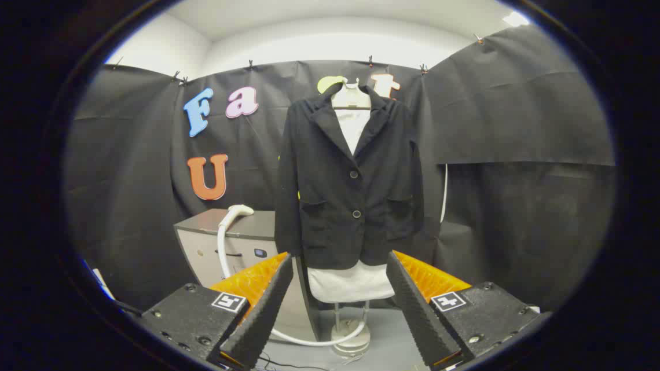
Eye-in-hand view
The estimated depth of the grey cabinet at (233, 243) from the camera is 51.9 centimeters.
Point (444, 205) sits 97.4 centimeters from the camera.
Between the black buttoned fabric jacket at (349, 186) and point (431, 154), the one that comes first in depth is the black buttoned fabric jacket at (349, 186).
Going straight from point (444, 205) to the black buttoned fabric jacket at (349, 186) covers 80.7 centimeters.
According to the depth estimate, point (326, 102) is 51.1 centimeters from the camera.
